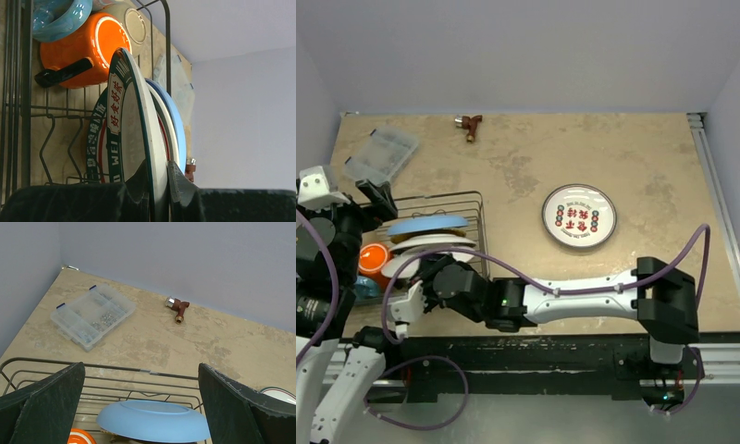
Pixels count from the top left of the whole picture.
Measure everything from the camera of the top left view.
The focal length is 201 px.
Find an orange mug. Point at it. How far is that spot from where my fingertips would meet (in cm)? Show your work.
Where the fingertips would meet: pixel (160, 163), depth ~ 14.6 cm
Orange mug: pixel (84, 46), depth ~ 22.4 cm
Ahead = object depth - fingertip depth = 22.4 - 14.6 = 7.8 cm
Right of the fingertips ~ -8.7 cm
Down from the fingertips ~ -11.1 cm
Distance = sqrt(ahead**2 + right**2 + down**2) = sqrt(7.8**2 + (-8.7)**2 + (-11.1)**2) = 16.1 cm
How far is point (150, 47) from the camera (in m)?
0.54
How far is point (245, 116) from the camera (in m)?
0.70
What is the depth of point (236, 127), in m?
0.71
